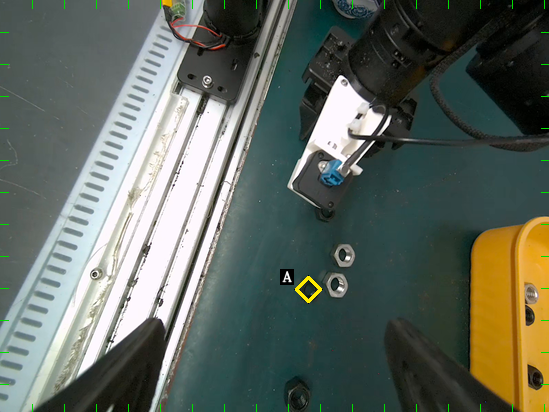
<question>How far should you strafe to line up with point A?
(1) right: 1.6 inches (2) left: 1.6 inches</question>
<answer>1</answer>
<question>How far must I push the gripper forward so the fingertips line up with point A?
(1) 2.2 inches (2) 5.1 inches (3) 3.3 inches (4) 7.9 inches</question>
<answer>2</answer>
